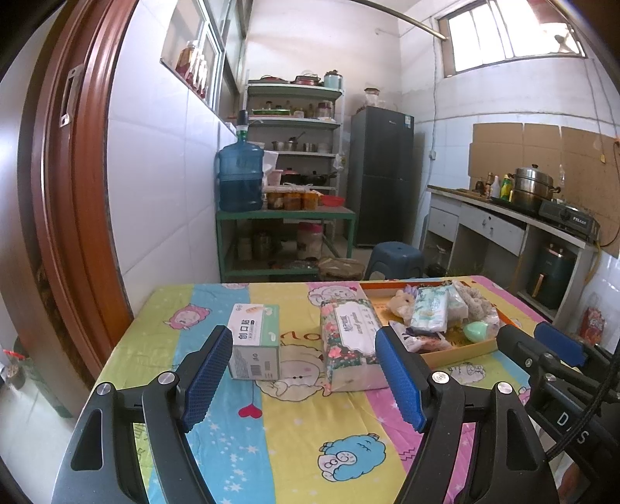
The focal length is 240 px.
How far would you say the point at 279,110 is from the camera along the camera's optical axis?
2.035 m

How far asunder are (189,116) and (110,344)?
77.0cm

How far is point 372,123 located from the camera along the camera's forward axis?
199.7cm

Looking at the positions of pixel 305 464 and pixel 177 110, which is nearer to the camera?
pixel 305 464

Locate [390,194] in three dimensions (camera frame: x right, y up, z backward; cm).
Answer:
(87.8, 74.7, -232.8)

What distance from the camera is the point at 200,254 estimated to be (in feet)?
3.177

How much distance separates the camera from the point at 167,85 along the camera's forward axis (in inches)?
17.00

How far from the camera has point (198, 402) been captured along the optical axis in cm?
6.7

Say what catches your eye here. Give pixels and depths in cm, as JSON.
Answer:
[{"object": "tabletop", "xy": [294, 438], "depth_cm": 21.2}]

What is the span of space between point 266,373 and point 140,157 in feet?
1.669

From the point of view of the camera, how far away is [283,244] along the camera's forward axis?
7.415ft

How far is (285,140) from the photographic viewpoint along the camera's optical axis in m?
2.385

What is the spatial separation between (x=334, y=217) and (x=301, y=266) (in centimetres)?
45.7

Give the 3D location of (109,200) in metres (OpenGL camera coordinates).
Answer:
(-0.355, 0.118, -0.312)

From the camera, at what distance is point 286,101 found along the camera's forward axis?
223.9 cm

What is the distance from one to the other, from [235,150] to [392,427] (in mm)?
1387

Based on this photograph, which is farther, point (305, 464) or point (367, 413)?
point (367, 413)

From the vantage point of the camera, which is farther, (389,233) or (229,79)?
(389,233)
